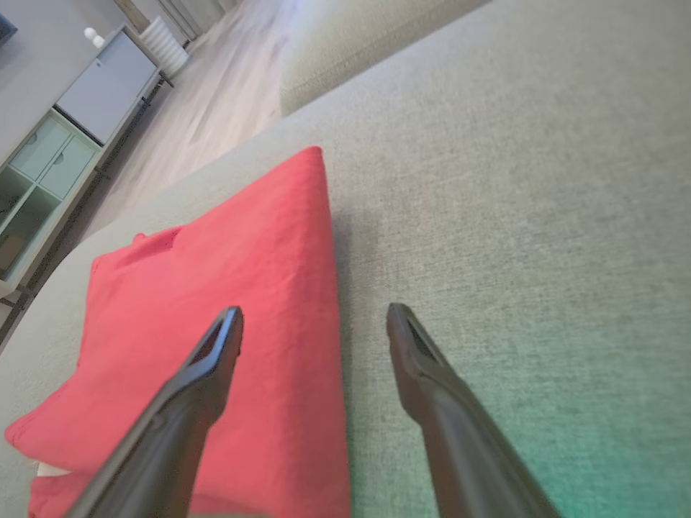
Seen from the camera, the spot at pixel (42, 203) lies at a depth of 68 inches.
Of the spot at pixel (12, 373) and the spot at pixel (360, 354), nearest the camera position is the spot at pixel (360, 354).
Measured from the camera, the closer of the spot at pixel (414, 445) and the garment seen at (207, 302) is the spot at pixel (414, 445).
The range from the camera to the spot at pixel (30, 119) is 79 inches.
